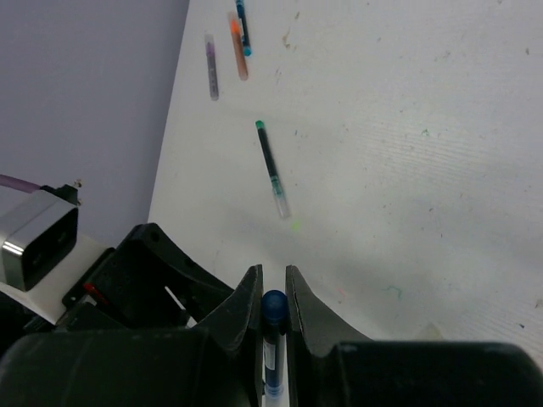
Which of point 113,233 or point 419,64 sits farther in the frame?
point 113,233

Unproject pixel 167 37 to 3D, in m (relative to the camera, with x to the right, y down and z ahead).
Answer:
(-0.219, -0.339, 0.655)

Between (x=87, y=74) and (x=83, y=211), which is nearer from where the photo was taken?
(x=87, y=74)

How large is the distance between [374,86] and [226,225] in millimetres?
281

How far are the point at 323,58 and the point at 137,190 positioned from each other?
0.500 m

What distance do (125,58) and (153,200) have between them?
0.272m

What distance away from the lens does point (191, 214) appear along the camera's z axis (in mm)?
573

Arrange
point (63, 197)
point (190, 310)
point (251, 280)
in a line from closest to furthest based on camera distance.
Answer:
point (251, 280), point (63, 197), point (190, 310)

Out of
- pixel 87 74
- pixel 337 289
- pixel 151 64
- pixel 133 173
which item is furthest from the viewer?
pixel 133 173

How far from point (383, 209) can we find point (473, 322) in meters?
0.120

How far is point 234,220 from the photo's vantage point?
0.487m

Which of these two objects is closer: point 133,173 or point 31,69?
point 31,69

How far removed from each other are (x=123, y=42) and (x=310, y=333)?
27.30 inches

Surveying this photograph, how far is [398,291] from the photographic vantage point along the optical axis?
1.008ft

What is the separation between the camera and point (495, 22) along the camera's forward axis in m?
0.261

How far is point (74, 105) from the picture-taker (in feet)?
1.925

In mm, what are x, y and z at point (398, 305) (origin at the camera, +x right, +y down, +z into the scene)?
(111, 89, 306)

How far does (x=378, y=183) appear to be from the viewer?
32.7cm

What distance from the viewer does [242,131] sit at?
1.588 feet

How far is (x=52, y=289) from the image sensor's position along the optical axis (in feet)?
0.633

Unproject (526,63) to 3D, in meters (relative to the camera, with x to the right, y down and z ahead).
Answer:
(0.185, -0.109, 0.246)

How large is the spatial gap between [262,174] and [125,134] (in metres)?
0.368

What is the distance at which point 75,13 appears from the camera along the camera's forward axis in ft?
1.799
